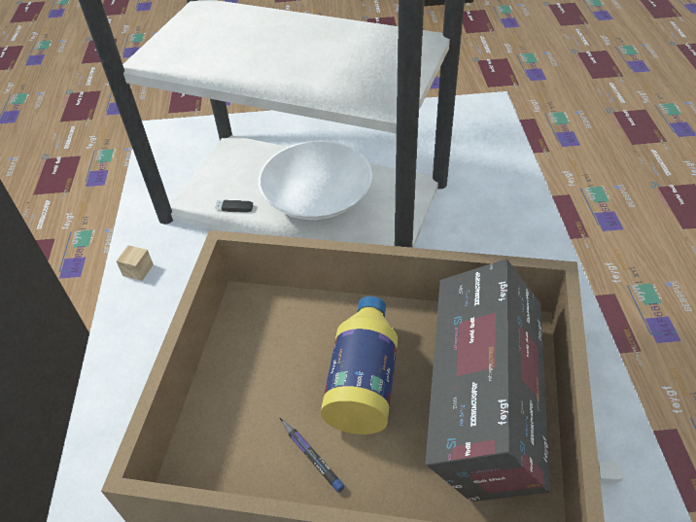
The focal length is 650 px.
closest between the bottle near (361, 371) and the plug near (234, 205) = the bottle
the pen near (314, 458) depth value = 61 centimeters
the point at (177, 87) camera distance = 67 centimeters
